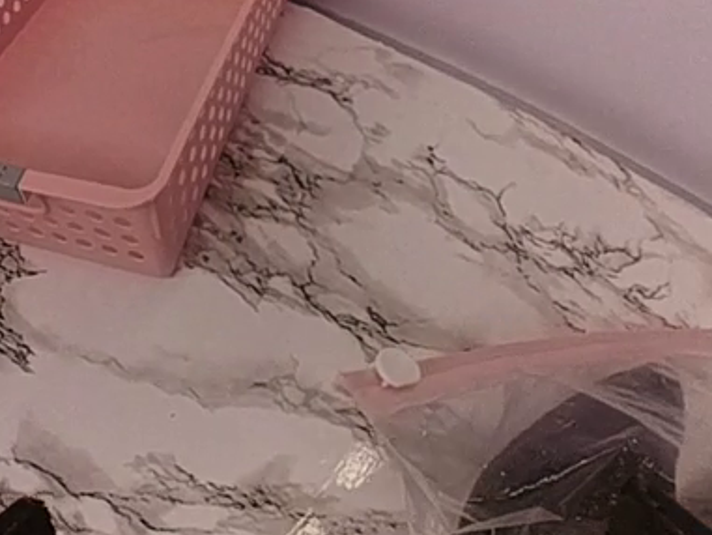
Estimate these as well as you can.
How far does the point at 329,410 sit from the point at 197,388?
a. 6 centimeters
b. 5 centimeters
=> a. 6 centimeters
What distance separates the point at 329,410 from the camera?
a. 30 centimeters
b. 14 centimeters
=> a. 30 centimeters
Need depth of the point at 660,34 from the camera.
a. 35 centimeters
b. 21 centimeters
=> a. 35 centimeters
Say whether the point at 197,388 is located less than 10 centimeters from the camera that shot this.
a. Yes
b. No
=> b. No
Compute the depth of the point at 711,272 in camera coordinates.
a. 17 centimeters
b. 11 centimeters
c. 25 centimeters
d. 37 centimeters
=> d. 37 centimeters
Work out whether the point at 38,414 or the point at 490,266 is the more distant one.
a. the point at 490,266
b. the point at 38,414
=> a. the point at 490,266
Estimate the distance between the camera and the point at 232,64.
a. 7 centimeters
b. 33 centimeters
c. 70 centimeters
d. 15 centimeters
=> b. 33 centimeters
